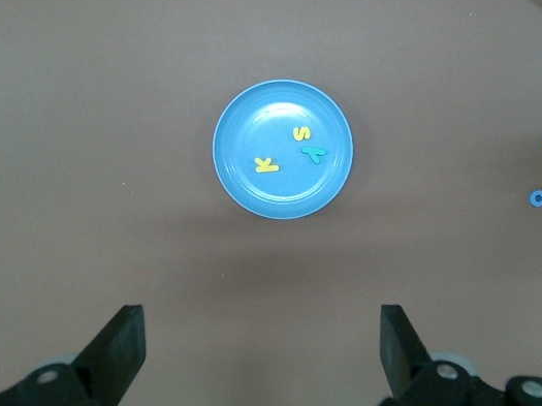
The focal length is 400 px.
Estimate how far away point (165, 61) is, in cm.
57.5
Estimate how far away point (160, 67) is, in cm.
57.6
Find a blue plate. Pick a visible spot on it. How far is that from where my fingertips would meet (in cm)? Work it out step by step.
Where the fingertips would meet: at (264, 313), depth ≈ 16.4 cm
Blue plate: at (255, 189), depth ≈ 58.7 cm
Ahead = object depth - fingertip depth = 58.7 - 16.4 = 42.3 cm
Right of the fingertips ≈ -3.9 cm
Down from the fingertips ≈ -2.3 cm
Distance = √(ahead² + right² + down²) = √(42.3² + (-3.9)² + (-2.3)²) = 42.5 cm
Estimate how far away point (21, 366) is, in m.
0.62
